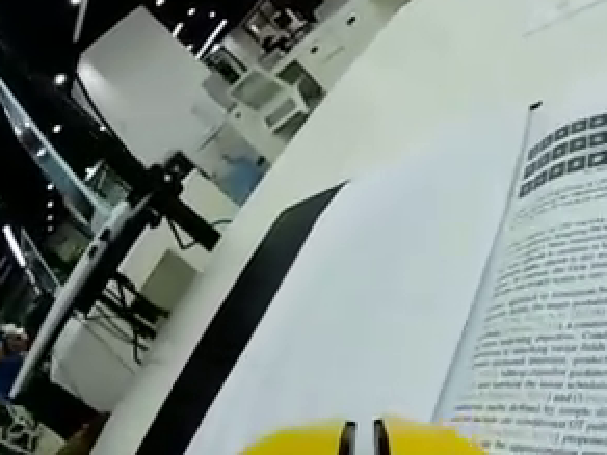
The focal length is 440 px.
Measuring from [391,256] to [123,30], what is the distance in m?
5.097

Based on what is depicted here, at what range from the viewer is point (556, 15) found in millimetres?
279

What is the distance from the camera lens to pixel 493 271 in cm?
15.2

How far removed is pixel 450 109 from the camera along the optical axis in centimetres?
31.0

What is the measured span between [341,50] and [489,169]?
8.450ft

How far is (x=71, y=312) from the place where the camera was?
0.450m

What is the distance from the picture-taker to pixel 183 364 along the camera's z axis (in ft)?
1.235

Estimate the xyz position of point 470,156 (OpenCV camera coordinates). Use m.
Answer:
(0.090, -0.039, 0.225)

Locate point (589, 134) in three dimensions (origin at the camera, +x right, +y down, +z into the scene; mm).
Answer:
(118, -40, 153)

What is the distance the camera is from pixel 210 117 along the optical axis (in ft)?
14.152

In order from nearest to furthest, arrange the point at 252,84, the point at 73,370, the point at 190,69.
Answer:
1. the point at 73,370
2. the point at 252,84
3. the point at 190,69

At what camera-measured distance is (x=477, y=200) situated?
0.629ft

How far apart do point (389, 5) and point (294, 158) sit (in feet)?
7.391

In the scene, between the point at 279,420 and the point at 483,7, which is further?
the point at 483,7

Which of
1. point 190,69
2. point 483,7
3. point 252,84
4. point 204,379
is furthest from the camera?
point 190,69

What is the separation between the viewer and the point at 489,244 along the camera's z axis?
0.538 feet

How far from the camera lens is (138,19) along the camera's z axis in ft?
14.430

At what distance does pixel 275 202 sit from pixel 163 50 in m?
4.610

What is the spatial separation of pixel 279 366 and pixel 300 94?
10.049ft

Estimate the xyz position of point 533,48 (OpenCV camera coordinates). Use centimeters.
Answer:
(16.4, -13.3, 27.0)

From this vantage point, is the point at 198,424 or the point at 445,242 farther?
the point at 198,424

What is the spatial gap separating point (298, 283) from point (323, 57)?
2638 millimetres

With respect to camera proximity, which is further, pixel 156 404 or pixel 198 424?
pixel 156 404
